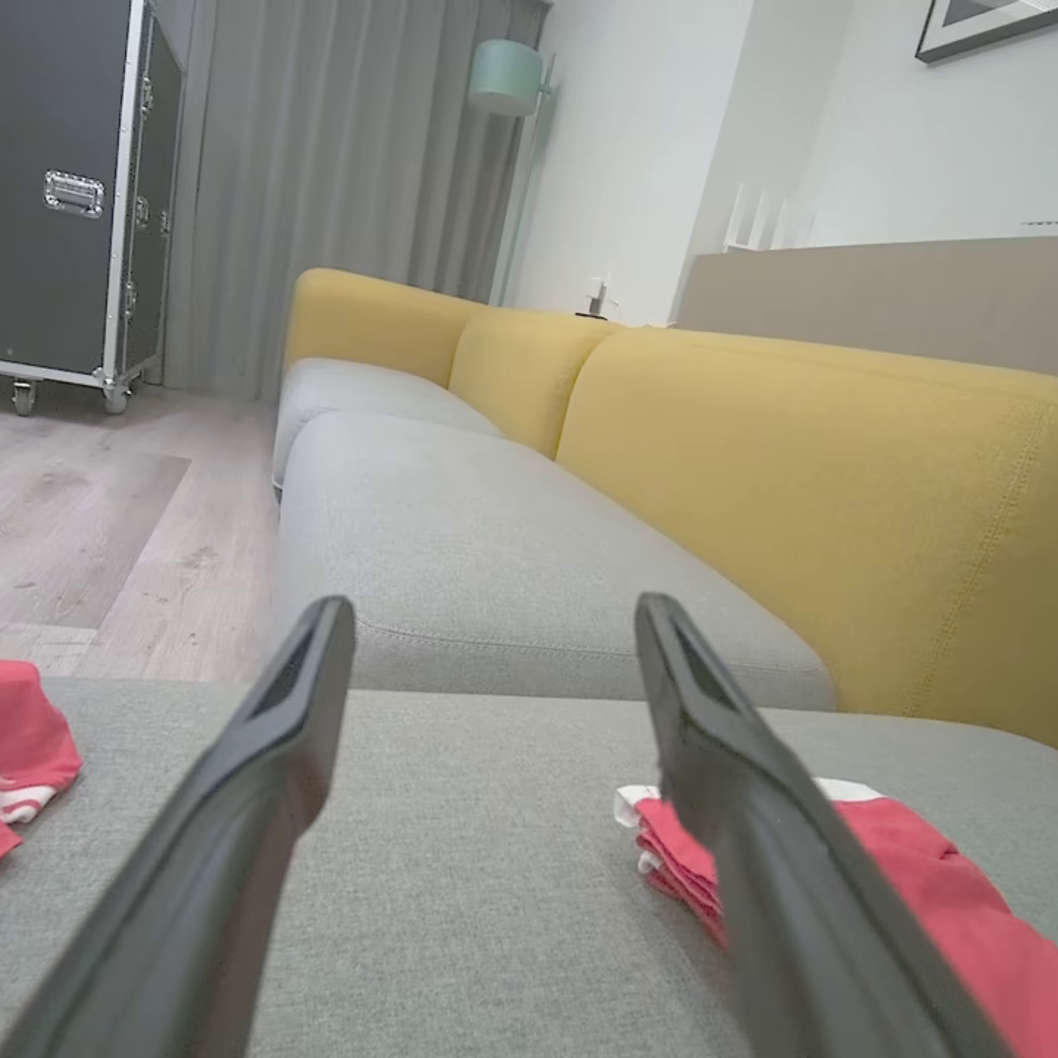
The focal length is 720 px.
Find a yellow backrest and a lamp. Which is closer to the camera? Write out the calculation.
Yellow backrest: pixel (936, 501), depth ≈ 74.3 cm
Lamp: pixel (512, 85), depth ≈ 281.4 cm
Depths: 74.3 < 281.4
Closer: yellow backrest
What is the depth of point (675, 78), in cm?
199.1
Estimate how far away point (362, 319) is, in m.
2.644
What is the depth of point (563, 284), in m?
2.647
